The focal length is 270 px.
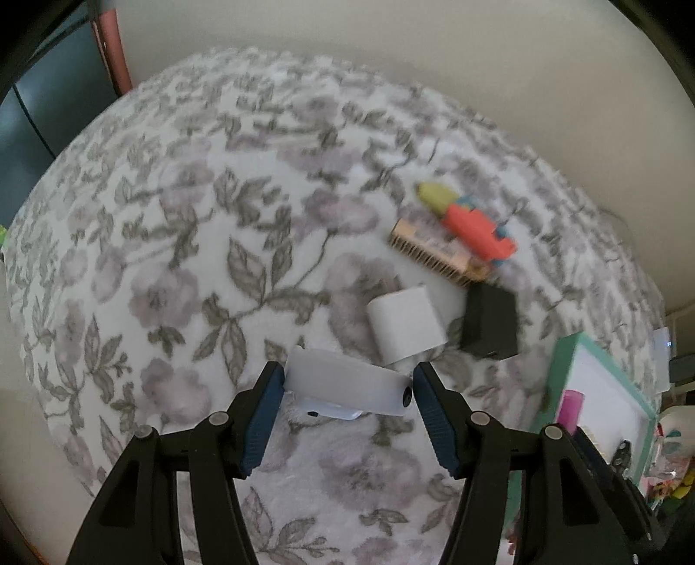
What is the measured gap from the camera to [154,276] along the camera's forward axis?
182 mm

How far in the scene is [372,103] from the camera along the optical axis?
0.941 ft

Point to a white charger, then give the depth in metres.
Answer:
(405,330), 0.163 metres

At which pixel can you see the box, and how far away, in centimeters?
(564,369), 16.5 centimeters

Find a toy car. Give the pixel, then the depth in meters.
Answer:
(473, 226), 0.204 meters

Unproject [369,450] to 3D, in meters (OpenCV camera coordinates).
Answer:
(0.015, 0.102, 0.159)

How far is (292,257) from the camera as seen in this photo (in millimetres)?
200

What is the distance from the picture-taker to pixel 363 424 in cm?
16.5

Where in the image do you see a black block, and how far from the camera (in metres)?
[490, 321], 0.169 metres

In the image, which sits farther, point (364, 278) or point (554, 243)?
point (554, 243)

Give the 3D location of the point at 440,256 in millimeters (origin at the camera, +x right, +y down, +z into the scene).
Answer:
(70, -32, 191)

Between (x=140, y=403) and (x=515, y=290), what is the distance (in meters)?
0.331

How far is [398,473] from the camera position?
0.506 ft

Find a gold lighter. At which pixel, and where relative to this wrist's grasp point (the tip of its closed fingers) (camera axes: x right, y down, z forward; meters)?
[434,252], offset (0.066, -0.070, 0.061)

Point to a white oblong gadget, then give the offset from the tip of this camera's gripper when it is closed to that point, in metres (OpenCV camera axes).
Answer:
[347,382], offset (0.001, -0.003, -0.032)

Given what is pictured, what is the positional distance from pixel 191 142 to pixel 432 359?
34.4cm

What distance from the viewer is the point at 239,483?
14.0cm

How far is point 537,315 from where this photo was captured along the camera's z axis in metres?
0.205

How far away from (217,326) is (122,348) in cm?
9.5

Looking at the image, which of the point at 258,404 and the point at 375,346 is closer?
the point at 258,404

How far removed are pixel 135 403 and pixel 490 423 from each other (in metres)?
0.227

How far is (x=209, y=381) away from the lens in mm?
162

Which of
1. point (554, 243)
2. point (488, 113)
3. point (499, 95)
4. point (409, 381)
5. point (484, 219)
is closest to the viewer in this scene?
point (409, 381)
